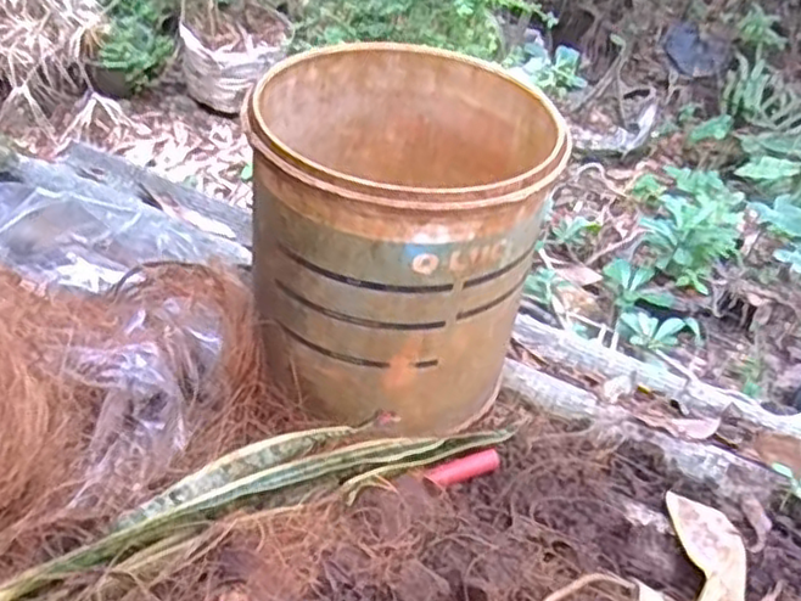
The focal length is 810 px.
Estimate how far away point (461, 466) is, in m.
0.49
